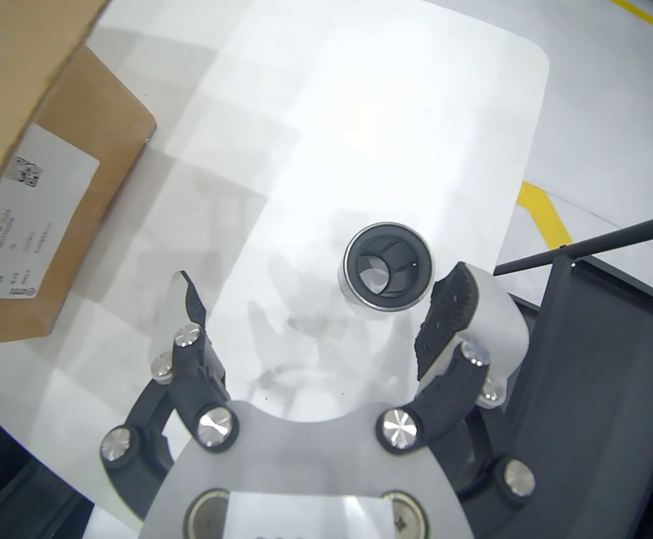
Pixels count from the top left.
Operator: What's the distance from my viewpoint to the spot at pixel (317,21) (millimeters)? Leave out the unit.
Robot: 245
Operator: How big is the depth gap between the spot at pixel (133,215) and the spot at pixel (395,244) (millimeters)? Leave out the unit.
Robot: 79
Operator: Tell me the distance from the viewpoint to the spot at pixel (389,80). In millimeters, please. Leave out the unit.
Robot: 230
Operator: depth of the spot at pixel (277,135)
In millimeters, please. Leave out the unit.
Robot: 228
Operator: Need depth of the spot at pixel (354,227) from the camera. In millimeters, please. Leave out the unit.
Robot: 212
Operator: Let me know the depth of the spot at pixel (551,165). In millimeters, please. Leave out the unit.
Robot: 870
